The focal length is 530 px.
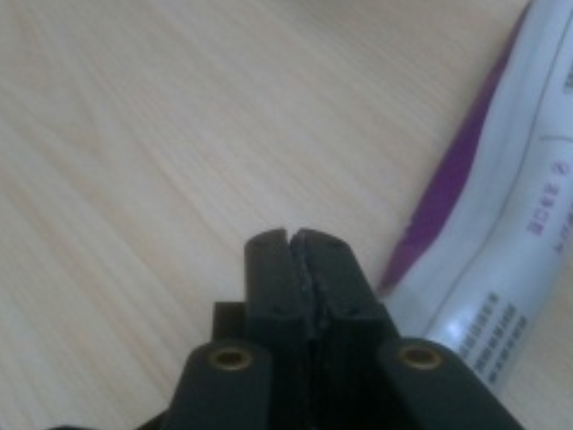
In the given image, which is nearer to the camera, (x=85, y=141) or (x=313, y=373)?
(x=313, y=373)

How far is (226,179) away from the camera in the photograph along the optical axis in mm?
156

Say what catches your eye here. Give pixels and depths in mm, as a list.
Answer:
- toothpaste tube [530,153]: 127 mm

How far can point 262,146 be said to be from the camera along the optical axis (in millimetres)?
161

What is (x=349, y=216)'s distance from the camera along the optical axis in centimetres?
15.1

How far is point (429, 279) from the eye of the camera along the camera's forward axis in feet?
0.39

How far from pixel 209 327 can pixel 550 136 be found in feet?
0.31

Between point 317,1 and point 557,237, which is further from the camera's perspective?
point 317,1

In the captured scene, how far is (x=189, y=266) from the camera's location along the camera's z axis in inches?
5.66

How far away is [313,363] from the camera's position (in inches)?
3.10

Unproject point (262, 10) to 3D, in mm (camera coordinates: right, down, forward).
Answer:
(-9, -71, 185)

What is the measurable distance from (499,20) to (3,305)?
17.9 cm

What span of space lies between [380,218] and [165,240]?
61 millimetres

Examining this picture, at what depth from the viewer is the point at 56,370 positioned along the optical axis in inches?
5.14

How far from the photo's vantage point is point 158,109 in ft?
0.55

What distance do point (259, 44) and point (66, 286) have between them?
100 mm

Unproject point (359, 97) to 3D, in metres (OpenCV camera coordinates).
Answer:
(0.022, -0.037, 0.169)

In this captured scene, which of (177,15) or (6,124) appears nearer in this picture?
(6,124)
